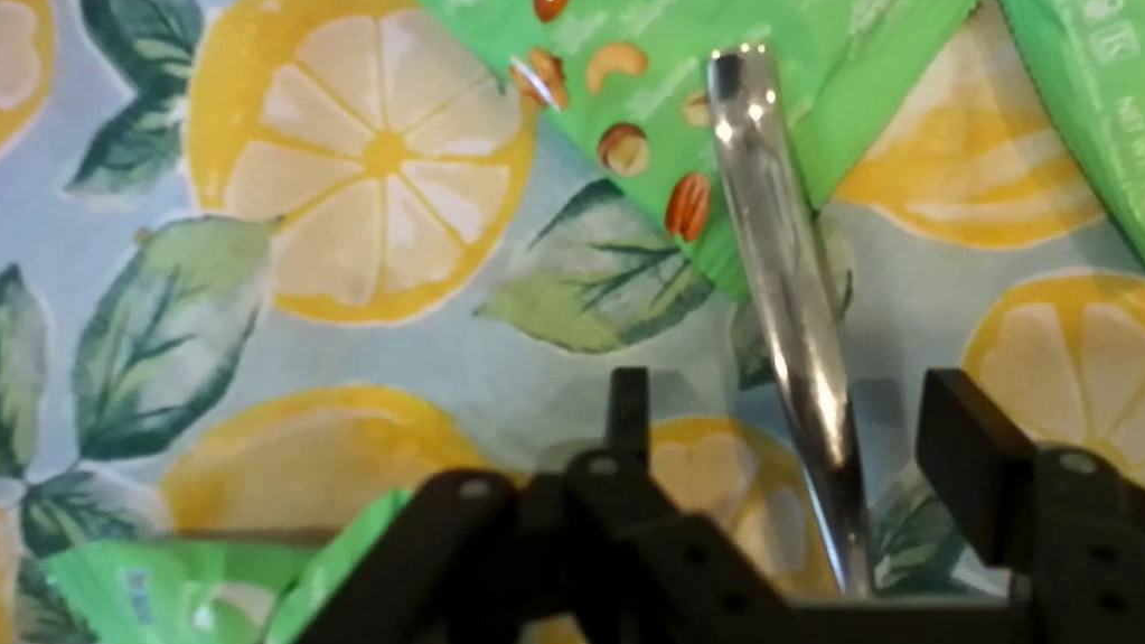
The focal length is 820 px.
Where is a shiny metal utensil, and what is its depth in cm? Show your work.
Position in the image: (785, 266)
Edge pixels: (762, 331), (835, 314)
Span in the image = √((835 − 762)² + (331 − 314)²) = 75 px
True span ≈ 1.6 cm
Depth = focal length × true span / span in the image = 820 × 1.6 / 75 = 17.5 cm
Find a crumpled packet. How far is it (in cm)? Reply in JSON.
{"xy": [180, 602], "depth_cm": 14.4}
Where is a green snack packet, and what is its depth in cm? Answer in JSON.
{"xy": [640, 36], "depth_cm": 16.9}
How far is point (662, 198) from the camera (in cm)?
17.7
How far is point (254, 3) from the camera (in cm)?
17.9
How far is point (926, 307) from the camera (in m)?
0.182
